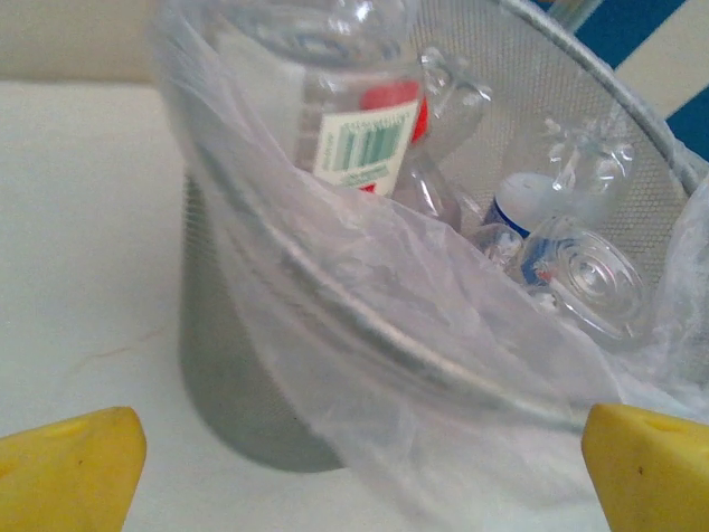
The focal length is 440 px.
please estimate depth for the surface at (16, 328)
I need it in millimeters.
Estimated at 317 mm.
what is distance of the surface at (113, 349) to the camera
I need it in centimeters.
Around 33.6 cm.
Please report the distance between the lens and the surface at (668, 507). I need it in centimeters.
The surface at (668, 507) sits about 7.0 cm away.
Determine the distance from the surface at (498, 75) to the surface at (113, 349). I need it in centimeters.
Roughly 33.9 cm.
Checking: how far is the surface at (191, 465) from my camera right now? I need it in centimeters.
Looks like 31.7 cm.
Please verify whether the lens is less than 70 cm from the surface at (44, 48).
yep
